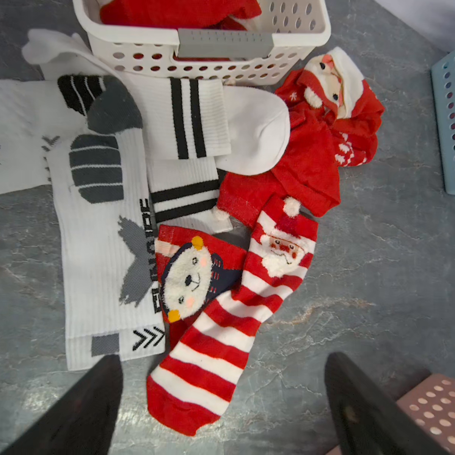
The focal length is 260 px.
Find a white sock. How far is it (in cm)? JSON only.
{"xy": [97, 166], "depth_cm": 21.9}
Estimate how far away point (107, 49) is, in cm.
18.8
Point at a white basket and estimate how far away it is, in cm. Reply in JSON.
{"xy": [135, 40], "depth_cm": 17.4}
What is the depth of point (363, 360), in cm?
30.4
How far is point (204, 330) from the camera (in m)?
0.228
